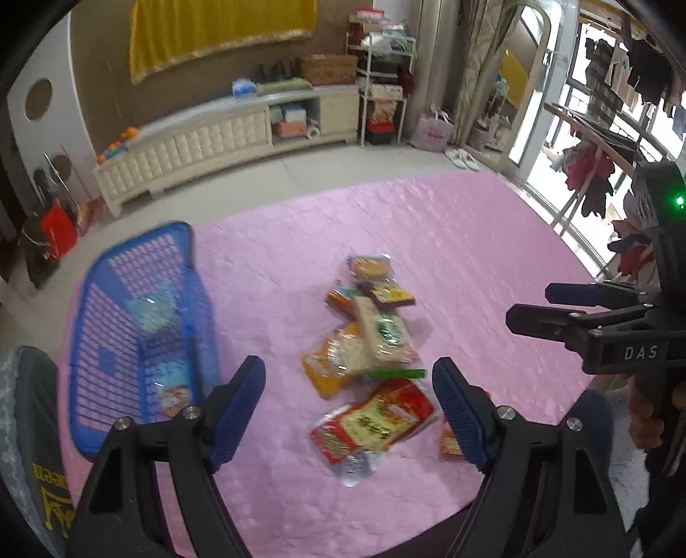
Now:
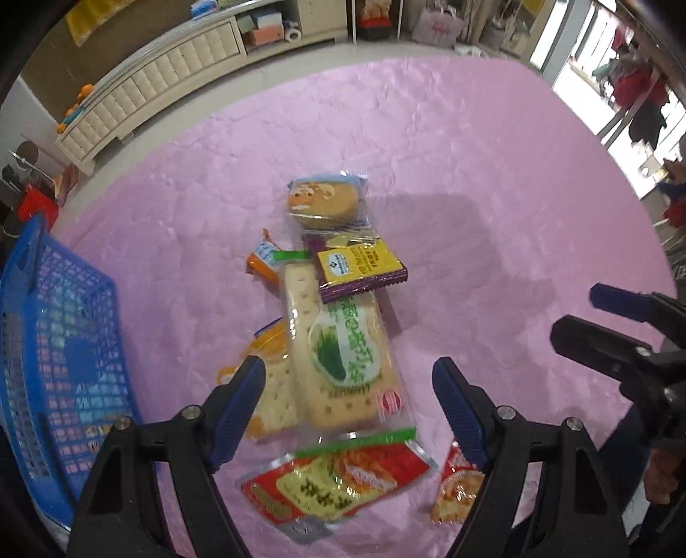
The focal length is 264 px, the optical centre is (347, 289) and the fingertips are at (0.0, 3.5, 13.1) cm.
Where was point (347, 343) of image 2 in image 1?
[390, 327]
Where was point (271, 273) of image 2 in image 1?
[345, 300]
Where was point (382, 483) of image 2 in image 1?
[409, 416]
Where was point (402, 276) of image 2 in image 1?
[413, 301]
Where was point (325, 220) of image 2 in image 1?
[374, 276]
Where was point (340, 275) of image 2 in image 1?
[385, 299]
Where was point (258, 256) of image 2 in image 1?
[337, 292]
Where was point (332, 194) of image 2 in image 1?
[376, 264]
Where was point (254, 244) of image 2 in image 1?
[327, 287]
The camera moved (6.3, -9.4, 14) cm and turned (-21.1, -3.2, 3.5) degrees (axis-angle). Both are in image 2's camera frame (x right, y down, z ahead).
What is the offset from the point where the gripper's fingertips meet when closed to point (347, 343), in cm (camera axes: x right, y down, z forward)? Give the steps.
Match in image 1: (390, 327)
Lens distortion: small
Without the rotation = (390, 327) rotated by (21.1, 3.2, -3.5) degrees = (406, 225)
Parallax in y = 225 − 343 = -118 px
Pixels from centre = 225 − 289 = -64 px
Depth = (focal length × move down − pixels from centre × move ahead) / parallax = (264 × (-9.4) − (-64) × 14) / (-118) = (-2481.6 − (-896)) / (-118) = -1585.6 / (-118) = 13.4 cm
Right of the camera = (x − centre x) × depth / focal length = (347 − 347) × 13.4 / 264 = 0.0 cm
Down from the camera = (y − centre y) × depth / focal length = (343 − 289) × 13.4 / 264 = 2.7 cm
From the fingertips = (right, down, depth) − fingertips = (0.0, 2.7, 13.4) − (0.0, 3.5, 13.1) = (0.0, -0.8, 0.3) cm
Between the fingers? maybe
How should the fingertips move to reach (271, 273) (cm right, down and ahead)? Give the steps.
Match in image 1: (345, 300)
Lens distortion: small
Without the rotation = (345, 300) rotated by (21.1, 3.2, -3.5) degrees = (358, 199)
Parallax in x = 358 − 271 = 87 px
Pixels from centre = 358 − 347 = 11 px
Depth = (focal length × move right − pixels from centre × move ahead) / parallax = (264 × 6.3 − 11 × 14) / 87 = (1663.2 − 154) / 87 = 1509.2 / 87 = 17.3 cm
Right of the camera = (x − centre x) × depth / focal length = (271 − 347) × 17.3 / 264 = -5.0 cm
Down from the camera = (y − centre y) × depth / focal length = (273 − 289) × 17.3 / 264 = -1.0 cm
From the fingertips = (right, down, depth) − fingertips = (-5.0, -1.0, 17.3) − (0.0, 3.5, 13.1) = (-5.0, -4.5, 4.2) cm
Between the fingers? no
